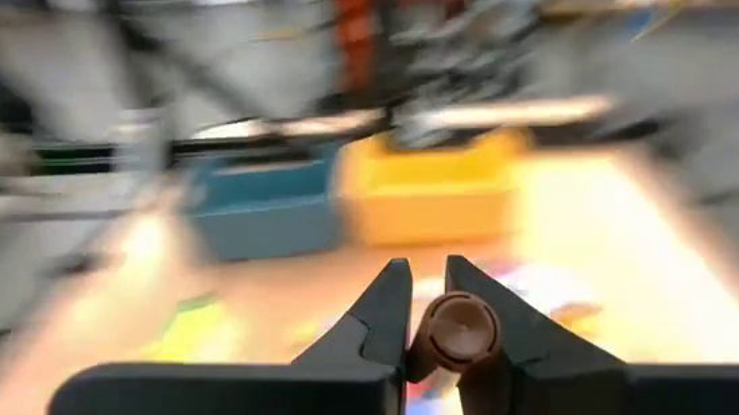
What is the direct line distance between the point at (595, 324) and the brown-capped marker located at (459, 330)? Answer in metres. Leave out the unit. 0.389
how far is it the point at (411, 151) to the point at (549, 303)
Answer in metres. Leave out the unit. 0.291
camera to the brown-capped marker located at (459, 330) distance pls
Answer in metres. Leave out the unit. 0.067
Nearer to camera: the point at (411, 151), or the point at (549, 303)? point at (549, 303)
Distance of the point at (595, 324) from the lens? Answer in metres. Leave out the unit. 0.393
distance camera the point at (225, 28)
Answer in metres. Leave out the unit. 4.745
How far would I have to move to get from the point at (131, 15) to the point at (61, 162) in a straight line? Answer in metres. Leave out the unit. 0.341
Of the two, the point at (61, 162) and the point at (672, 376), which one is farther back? point at (61, 162)
